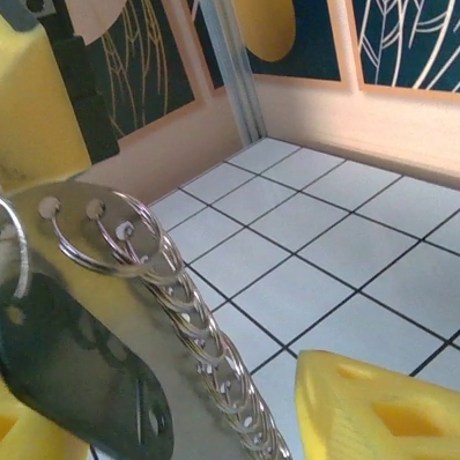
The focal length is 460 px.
fingertips to the black-headed key at (79, 371) under 2cm? Answer yes or no. Answer: no
